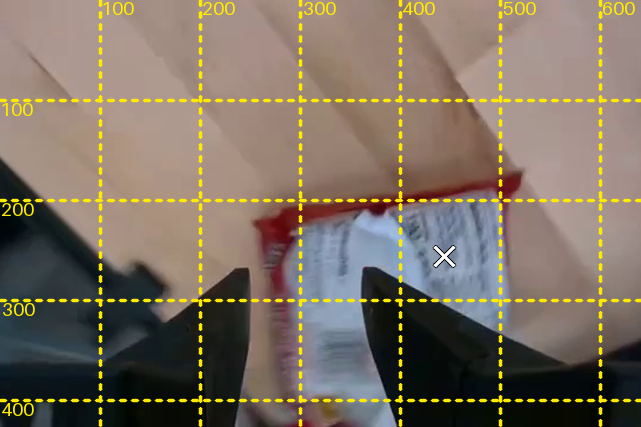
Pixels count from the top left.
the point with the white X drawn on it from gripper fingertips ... 7.9 centimeters.
